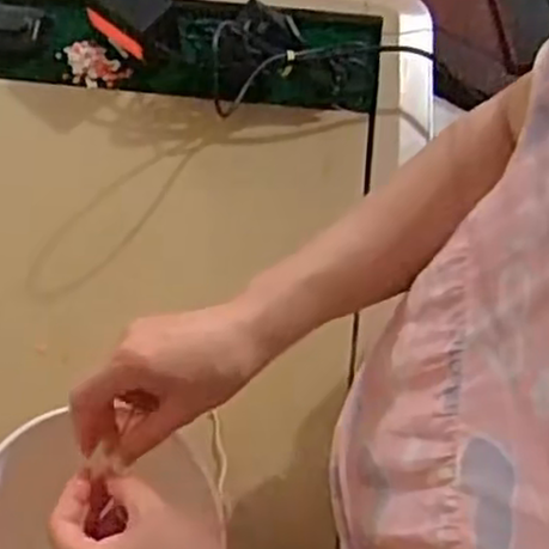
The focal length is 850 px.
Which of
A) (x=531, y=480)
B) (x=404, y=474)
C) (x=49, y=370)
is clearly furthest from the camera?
(x=49, y=370)

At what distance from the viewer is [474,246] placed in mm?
422

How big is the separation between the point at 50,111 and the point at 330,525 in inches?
17.12

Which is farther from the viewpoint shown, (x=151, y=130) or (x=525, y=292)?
(x=151, y=130)

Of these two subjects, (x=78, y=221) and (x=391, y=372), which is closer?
(x=391, y=372)

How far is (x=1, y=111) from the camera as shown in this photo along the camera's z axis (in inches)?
29.88

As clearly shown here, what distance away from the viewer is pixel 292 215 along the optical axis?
77.4 cm

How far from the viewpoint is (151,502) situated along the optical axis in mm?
478

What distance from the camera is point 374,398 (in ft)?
1.687

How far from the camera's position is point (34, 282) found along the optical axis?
2.386ft

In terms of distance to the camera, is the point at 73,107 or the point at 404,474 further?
the point at 73,107

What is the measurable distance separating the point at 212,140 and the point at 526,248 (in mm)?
431

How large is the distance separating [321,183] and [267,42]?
0.134 m

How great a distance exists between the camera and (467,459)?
0.402m

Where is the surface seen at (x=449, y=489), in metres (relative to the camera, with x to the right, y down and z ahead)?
(0.082, 0.101, 0.410)

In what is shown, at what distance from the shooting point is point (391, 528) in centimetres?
45.8

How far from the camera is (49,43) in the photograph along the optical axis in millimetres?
800

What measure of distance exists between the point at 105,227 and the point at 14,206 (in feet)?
0.281

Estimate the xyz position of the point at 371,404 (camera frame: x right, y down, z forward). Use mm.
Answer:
(58, 78, 518)

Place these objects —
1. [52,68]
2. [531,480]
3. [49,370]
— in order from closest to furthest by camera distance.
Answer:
1. [531,480]
2. [49,370]
3. [52,68]

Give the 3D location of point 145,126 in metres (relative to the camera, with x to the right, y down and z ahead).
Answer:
(-0.118, -0.135, 0.768)

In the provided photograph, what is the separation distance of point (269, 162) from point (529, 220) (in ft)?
1.346

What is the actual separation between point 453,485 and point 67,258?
1.430ft
